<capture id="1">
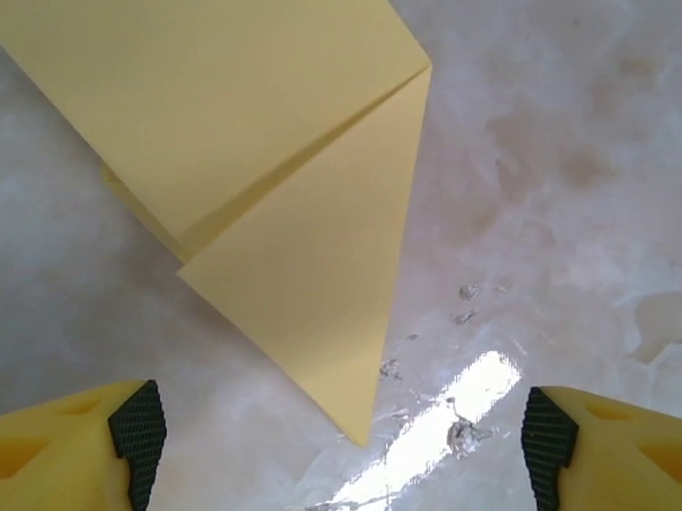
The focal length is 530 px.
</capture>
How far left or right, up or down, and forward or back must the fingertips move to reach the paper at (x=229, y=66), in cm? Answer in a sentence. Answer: Relative to the gripper's fingertips, the paper at (x=229, y=66) is positioned 3.2 cm left, 4.5 cm up and 8.1 cm forward.
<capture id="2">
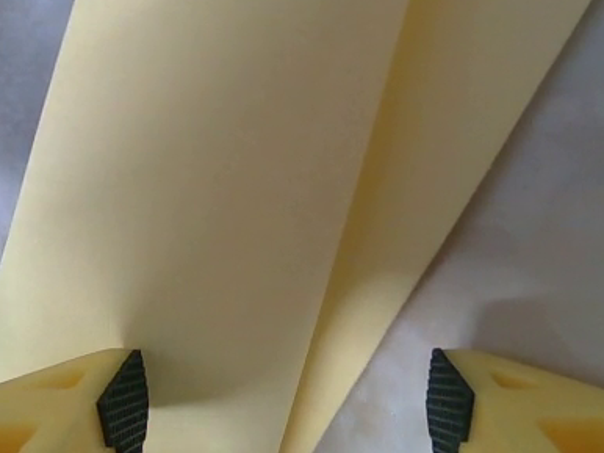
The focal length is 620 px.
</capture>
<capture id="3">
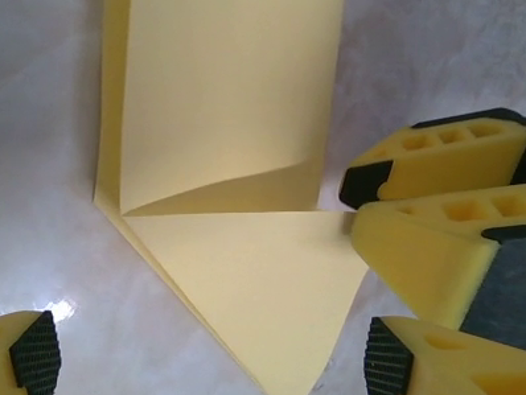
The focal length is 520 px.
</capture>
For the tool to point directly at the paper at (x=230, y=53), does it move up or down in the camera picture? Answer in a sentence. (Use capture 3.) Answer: In the wrist camera image, pointing straight at the paper at (x=230, y=53) requires the gripper to move up.
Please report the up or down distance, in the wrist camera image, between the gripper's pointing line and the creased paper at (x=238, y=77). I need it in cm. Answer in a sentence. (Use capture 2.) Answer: The vertical component of the creased paper at (x=238, y=77)'s offset from the gripper axis, in the wrist image, is 4.0 cm up.
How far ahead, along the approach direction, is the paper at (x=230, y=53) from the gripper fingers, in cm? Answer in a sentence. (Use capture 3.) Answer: Only counting the approach direction, the paper at (x=230, y=53) is forward of the fingertip plane by 8.0 cm.
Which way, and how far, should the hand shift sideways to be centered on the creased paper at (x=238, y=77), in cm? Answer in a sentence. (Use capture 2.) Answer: Measured left/right from the fingertips, the creased paper at (x=238, y=77) sits 0.8 cm left.
